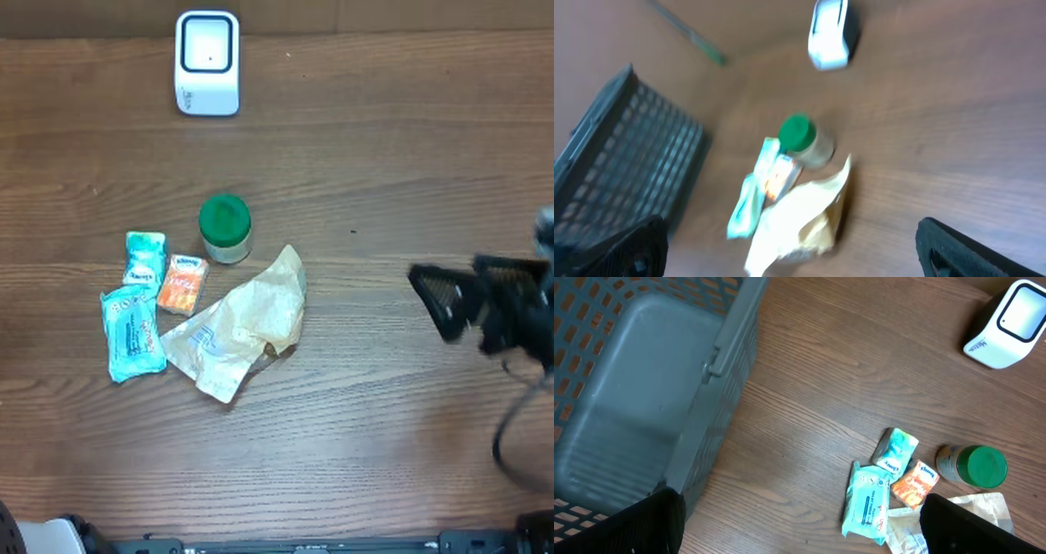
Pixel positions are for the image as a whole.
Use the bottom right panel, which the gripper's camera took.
estimated 3D distance, point 624,300 to point 845,481 (centimeters): 47.9
lens-to-point 710,393 distance (centimeters): 18.8
farther from camera (point 881,399 vs point 702,383): point 881,399
point 929,418 camera distance (centimeters): 47.0
